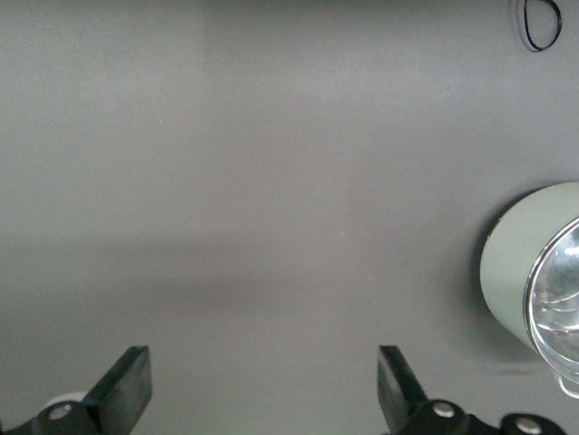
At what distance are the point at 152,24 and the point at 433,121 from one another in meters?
0.406

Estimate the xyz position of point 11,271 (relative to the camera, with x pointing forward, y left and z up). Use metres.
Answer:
(0.592, 0.436, -0.084)

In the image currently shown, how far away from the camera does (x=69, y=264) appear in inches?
23.23

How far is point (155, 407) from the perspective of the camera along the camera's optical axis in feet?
2.121

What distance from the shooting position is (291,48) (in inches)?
20.67

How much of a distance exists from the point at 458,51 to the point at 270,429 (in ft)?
2.151

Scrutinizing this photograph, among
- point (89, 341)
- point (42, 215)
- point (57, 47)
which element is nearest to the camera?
point (57, 47)

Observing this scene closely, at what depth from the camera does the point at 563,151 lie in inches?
21.94

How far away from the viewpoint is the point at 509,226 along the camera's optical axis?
53.4 centimetres

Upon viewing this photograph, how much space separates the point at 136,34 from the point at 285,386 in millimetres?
577

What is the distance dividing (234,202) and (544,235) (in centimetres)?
40.1

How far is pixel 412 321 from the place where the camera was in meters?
0.613

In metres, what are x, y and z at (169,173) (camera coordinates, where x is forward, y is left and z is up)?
(0.560, 0.174, 0.063)

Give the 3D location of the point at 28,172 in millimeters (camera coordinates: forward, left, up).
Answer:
(559, 384, 66)

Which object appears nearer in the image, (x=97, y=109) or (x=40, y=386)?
(x=97, y=109)

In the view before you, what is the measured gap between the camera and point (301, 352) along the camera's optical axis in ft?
2.048

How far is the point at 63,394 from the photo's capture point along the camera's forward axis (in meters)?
0.640

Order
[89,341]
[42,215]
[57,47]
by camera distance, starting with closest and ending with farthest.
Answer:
[57,47] < [42,215] < [89,341]

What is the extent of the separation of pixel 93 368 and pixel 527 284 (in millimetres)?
654

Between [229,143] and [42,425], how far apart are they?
1.574 ft

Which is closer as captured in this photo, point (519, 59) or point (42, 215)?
point (519, 59)

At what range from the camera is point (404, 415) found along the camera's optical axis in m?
0.115

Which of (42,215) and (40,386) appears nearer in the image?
(42,215)
